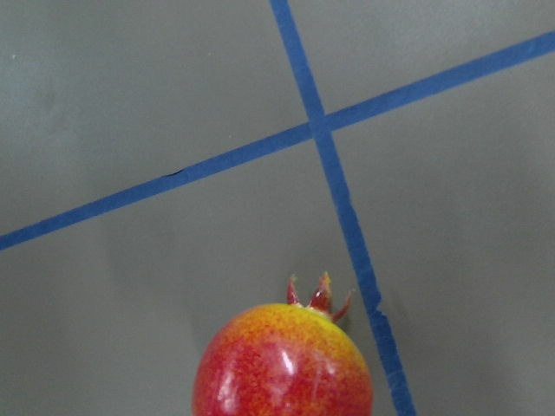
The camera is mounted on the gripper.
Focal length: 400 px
Question: What's the depth to point (x=454, y=243)?
1: 10 centimeters 2: 20 centimeters
Answer: 2

Question: Relative to the camera, is point (x=15, y=152) nearer than point (x=327, y=314)?
1: Yes 2: No
Answer: 2

Question: What's the depth to point (x=16, y=141)?
1: 14 centimeters 2: 29 centimeters 3: 7 centimeters
Answer: 2

Question: So how far away from us is point (x=376, y=155) in this picture?
1: 10 centimeters 2: 5 centimeters 3: 22 centimeters 4: 46 centimeters
Answer: 3

Question: Depth reading at point (x=538, y=291)?
1: 19 centimeters 2: 10 centimeters
Answer: 1

